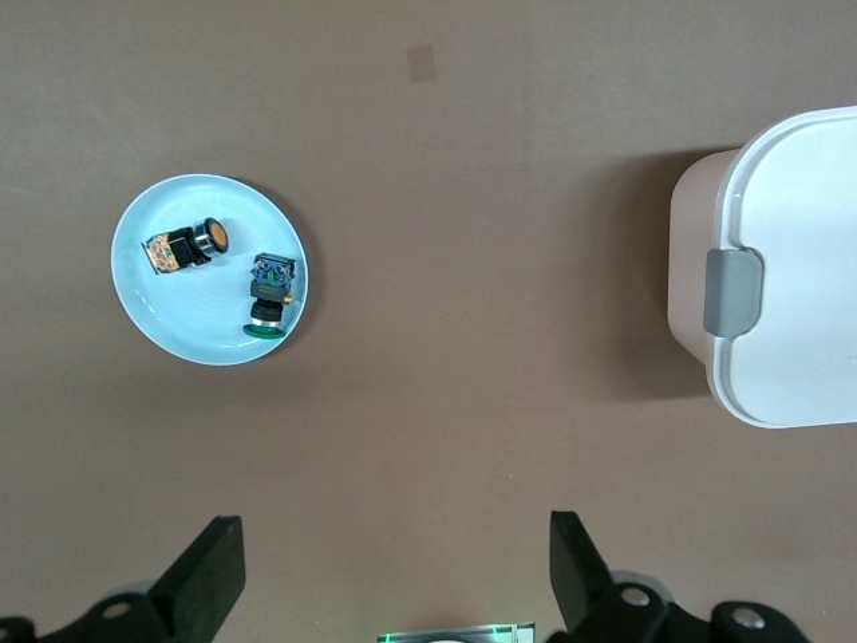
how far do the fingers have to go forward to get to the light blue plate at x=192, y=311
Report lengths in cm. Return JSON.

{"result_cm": 36.0}

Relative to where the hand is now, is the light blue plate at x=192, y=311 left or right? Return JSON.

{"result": "left"}

